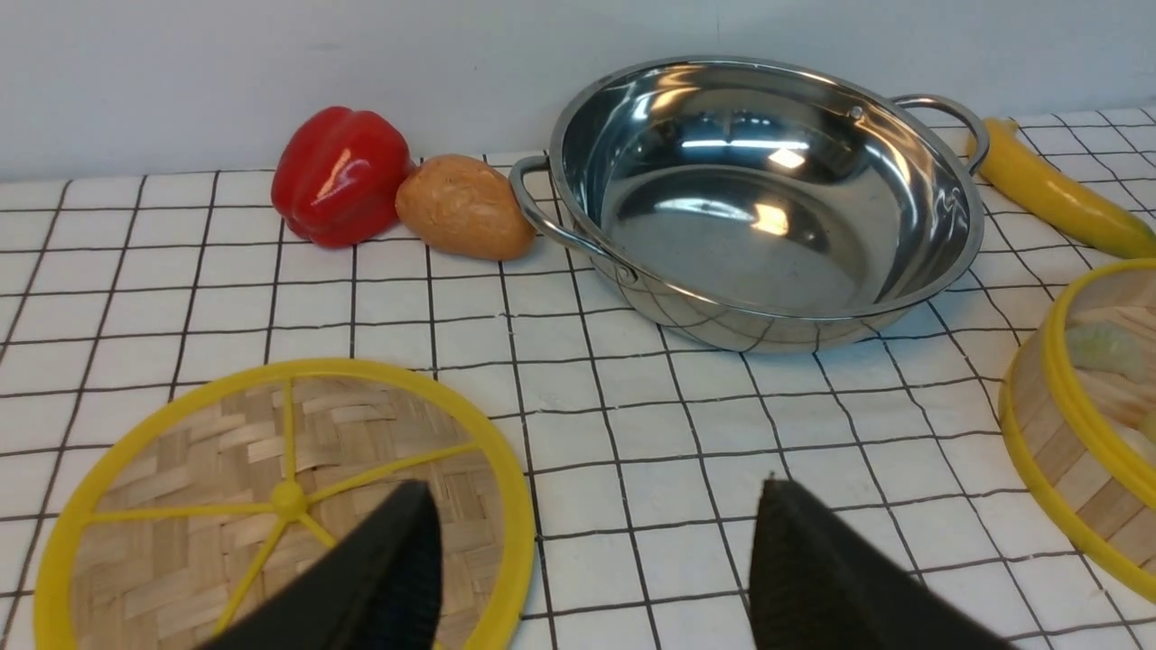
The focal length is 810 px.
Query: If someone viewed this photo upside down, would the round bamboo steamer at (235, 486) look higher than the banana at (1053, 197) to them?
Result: Yes.
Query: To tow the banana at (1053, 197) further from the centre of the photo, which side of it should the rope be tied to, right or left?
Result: Right.
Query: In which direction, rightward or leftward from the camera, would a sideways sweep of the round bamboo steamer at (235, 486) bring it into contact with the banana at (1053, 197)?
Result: Rightward.
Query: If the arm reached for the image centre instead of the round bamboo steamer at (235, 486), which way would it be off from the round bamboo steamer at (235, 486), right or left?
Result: Right.
